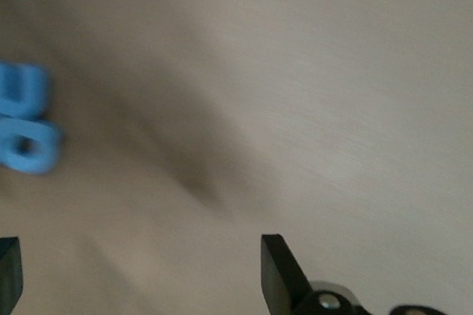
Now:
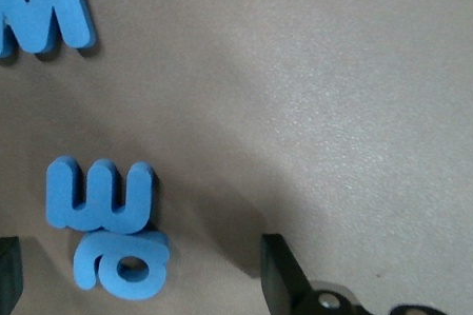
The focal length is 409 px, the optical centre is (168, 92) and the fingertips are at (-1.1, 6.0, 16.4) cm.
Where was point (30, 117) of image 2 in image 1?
out of view
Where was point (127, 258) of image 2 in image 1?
[22, 138]
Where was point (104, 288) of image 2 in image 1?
[1, 160]
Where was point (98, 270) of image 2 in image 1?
out of view
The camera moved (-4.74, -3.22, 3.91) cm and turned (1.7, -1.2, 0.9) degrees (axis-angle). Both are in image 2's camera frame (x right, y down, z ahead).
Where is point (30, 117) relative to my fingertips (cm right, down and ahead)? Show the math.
Match in image 1: out of view, so can't triangulate
Depth ≈ 14.6 cm
Right of the camera = (x − centre x) × depth / focal length = (30 − 168) × 14.6 / 409 = -4.9 cm
Down from the camera = (y − centre y) × depth / focal length = (117 − 92) × 14.6 / 409 = 0.9 cm
From the fingertips = (right, down, depth) − fingertips = (-4.9, 0.9, 14.6) − (-1.1, 6.0, 16.4) = (-3.8, -5.1, -1.8) cm
Between the fingers? no
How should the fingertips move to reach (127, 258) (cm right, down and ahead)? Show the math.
Match in image 1: (22, 138)
Lens distortion: small
Without the rotation = (22, 138) rotated by (-1.7, 1.2, -0.9) degrees = (32, 152)
Shift in y = 152 − 258 = -106 px
Pixels from centre = 152 − 92 = 60 px
Depth = (focal length × move down − pixels from centre × move ahead) / shift = (409 × (-3.22) − 60 × 3.91) / (-106) = (-1316.98 − 234.6) / (-106) = -1551.58 / (-106) = 14.6 cm
Right of the camera = (x − centre x) × depth / focal length = (127 − 168) × 14.6 / 409 = -1.5 cm
Down from the camera = (y − centre y) × depth / focal length = (258 − 92) × 14.6 / 409 = 5.9 cm
From the fingertips = (right, down, depth) − fingertips = (-1.5, 5.9, 14.6) − (-1.1, 6.0, 16.4) = (-0.4, -0.1, -1.8) cm
Between the fingers? yes
